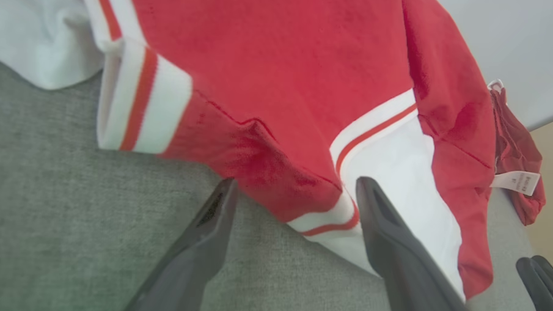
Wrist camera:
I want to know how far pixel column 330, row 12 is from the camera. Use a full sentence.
Pixel column 330, row 12 lies at roughly 6.2 in from the camera.
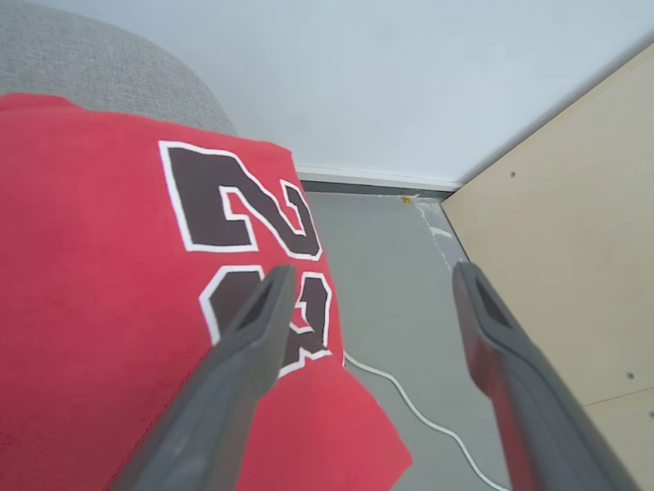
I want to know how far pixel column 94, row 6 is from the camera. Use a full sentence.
Pixel column 94, row 6 lies at roughly 14.6 in from the camera.
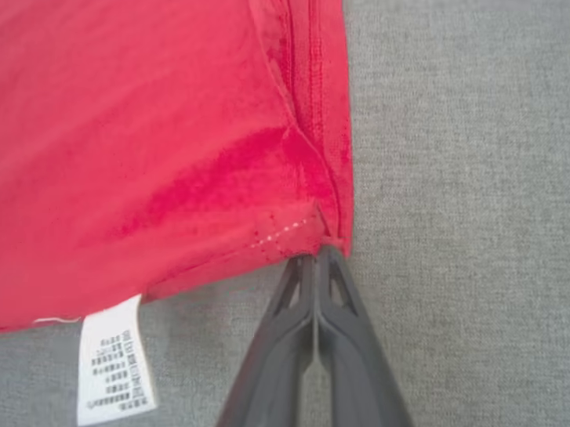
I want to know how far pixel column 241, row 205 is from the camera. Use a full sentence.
Pixel column 241, row 205 lies at roughly 6.3 in from the camera.
